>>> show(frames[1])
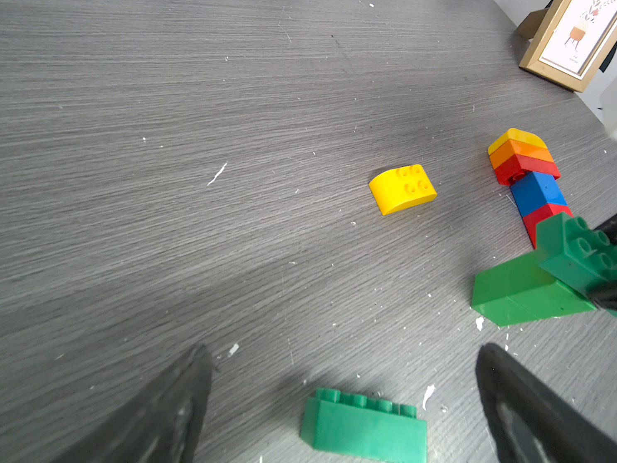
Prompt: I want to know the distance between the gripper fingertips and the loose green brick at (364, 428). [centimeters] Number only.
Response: 7.4

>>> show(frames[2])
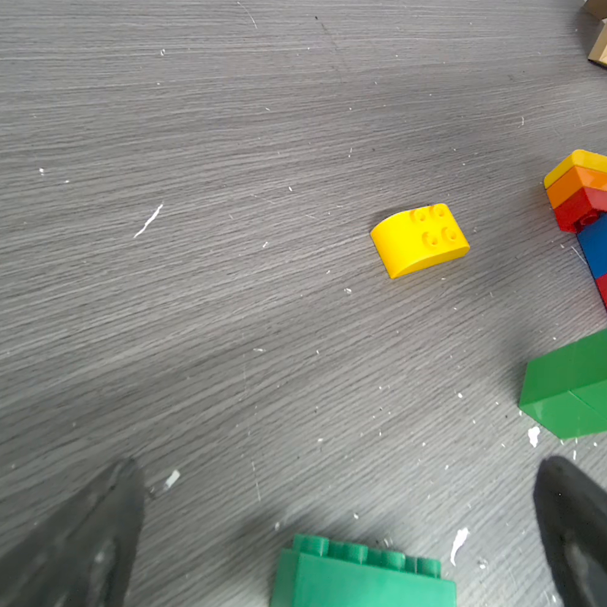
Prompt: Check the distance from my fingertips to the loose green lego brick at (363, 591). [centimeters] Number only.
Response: 7.8

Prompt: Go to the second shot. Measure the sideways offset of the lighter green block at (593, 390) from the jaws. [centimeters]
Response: 12.4 to the right

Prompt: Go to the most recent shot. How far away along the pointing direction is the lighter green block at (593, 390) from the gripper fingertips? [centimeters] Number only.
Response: 8.5

